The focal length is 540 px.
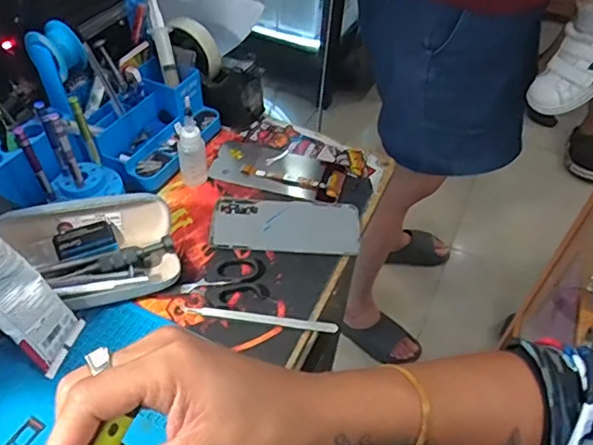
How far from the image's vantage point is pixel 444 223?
168.2 cm

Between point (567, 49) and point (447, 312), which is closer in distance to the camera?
point (567, 49)

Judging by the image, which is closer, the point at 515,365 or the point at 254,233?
the point at 515,365

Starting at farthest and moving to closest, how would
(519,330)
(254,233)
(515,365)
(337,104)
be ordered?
(337,104)
(519,330)
(254,233)
(515,365)

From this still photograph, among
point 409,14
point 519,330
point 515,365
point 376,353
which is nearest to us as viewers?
point 515,365

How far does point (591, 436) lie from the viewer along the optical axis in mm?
330

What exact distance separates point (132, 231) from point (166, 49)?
244mm

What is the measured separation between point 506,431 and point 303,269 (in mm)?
269

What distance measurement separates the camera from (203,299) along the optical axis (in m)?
0.525

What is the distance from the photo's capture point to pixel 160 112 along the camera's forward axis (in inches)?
26.05

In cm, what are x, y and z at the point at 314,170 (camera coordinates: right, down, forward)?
(2.2, -6.3, 65.8)

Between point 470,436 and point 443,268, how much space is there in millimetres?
1247

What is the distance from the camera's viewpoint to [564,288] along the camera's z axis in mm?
965

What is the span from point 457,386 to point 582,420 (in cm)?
8.2

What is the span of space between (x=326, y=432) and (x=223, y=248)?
0.319 metres

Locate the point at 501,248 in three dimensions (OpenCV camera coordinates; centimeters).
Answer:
(62.5, 7.8, 166.1)

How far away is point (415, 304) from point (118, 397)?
1.187 metres

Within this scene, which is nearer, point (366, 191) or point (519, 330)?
point (366, 191)

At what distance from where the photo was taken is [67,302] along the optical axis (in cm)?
47.8

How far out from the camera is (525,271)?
5.440 ft

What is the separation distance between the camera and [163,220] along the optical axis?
1.803 ft

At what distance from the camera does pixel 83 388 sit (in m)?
0.233

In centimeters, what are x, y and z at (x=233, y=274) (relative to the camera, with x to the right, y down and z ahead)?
(-6.3, 5.2, 54.5)
